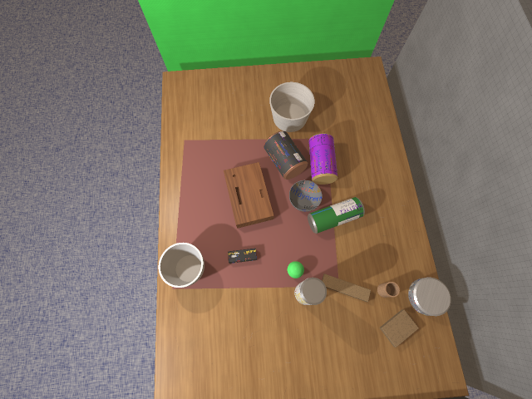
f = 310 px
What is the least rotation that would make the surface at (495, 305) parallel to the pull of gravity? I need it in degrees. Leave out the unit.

0

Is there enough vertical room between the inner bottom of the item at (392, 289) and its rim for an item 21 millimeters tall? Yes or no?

Yes.

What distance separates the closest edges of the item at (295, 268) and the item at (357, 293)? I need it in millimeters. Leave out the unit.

49

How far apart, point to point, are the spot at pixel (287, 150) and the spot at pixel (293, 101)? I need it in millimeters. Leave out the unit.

204

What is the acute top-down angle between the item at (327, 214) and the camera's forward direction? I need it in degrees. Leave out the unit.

70

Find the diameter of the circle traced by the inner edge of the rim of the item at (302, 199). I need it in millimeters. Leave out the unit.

81

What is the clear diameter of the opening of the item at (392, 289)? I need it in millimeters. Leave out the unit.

28

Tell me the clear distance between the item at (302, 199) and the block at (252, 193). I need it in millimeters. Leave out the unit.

50

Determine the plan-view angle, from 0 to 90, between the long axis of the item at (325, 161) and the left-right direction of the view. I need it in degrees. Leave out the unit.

89

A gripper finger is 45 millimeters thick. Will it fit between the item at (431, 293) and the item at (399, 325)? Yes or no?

No.

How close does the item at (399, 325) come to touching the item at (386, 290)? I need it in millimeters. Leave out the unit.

40

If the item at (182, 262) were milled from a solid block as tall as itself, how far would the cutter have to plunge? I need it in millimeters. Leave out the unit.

75

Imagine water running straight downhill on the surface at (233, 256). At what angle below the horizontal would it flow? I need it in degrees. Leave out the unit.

0

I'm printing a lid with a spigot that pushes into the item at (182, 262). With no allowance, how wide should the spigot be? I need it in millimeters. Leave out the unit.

90

